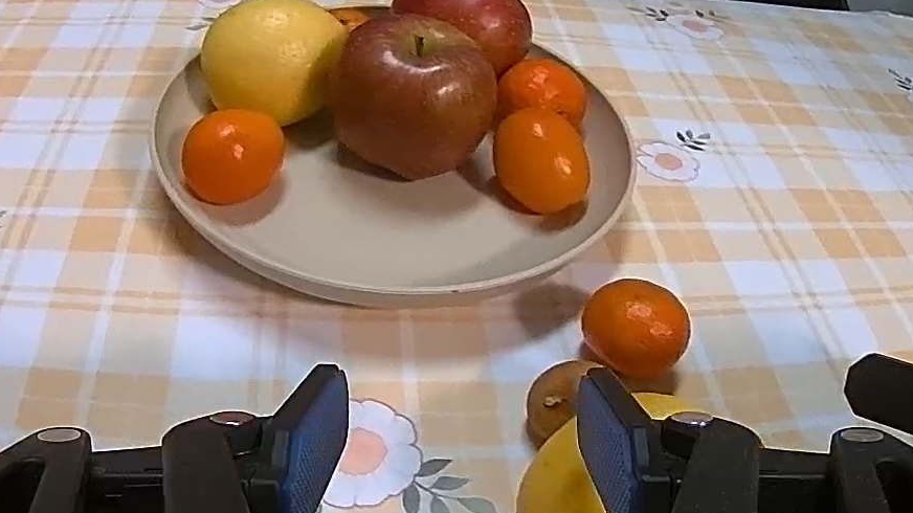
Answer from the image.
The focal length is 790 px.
Vertical direction of the beige plate at (x=337, y=229) from the tangerine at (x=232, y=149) in the frame: down
Vertical direction of the large yellow citrus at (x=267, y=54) from the beige plate at (x=337, y=229) in the frame: up
For the large yellow citrus to be centred across the width of the image, it must move to the right.
